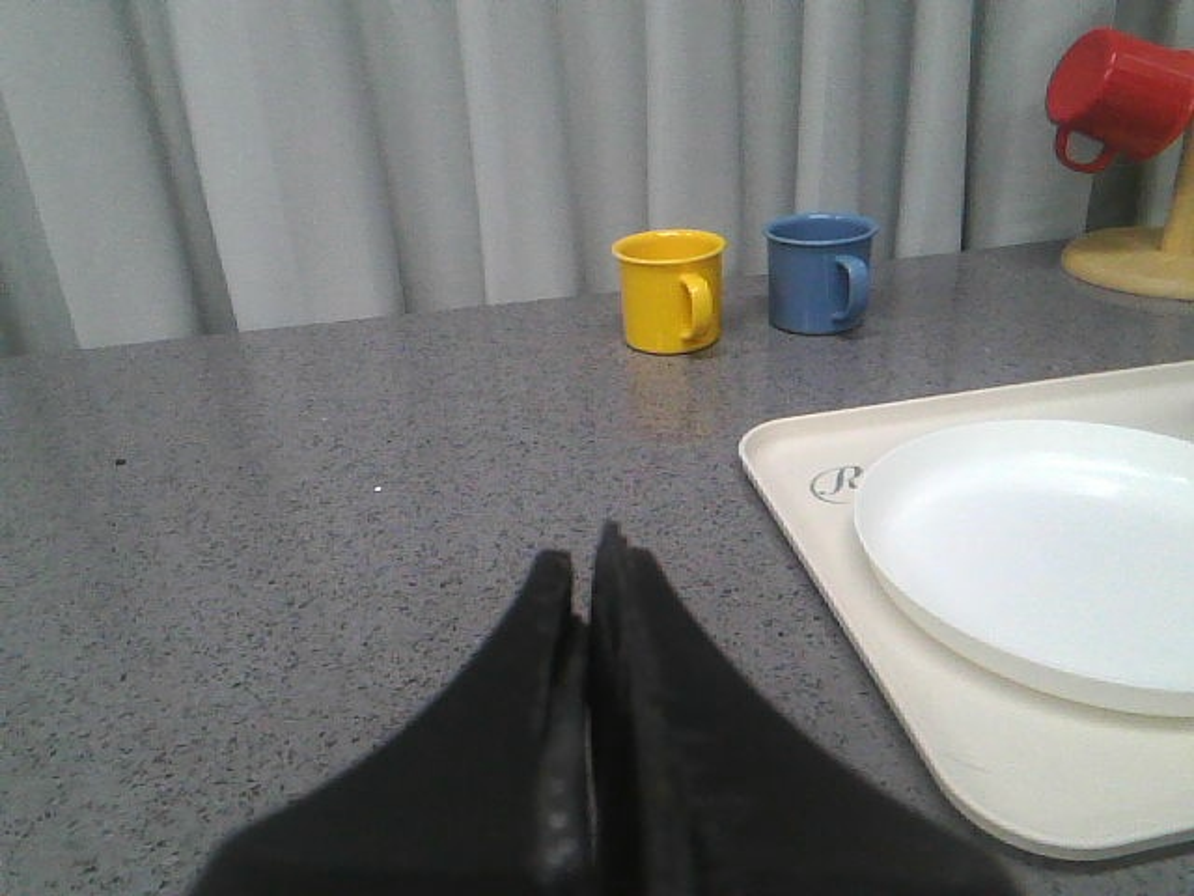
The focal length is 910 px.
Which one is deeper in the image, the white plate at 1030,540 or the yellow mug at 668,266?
The yellow mug, by depth.

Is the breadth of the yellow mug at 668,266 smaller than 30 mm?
No.

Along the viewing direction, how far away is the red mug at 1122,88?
It's 608 mm away.

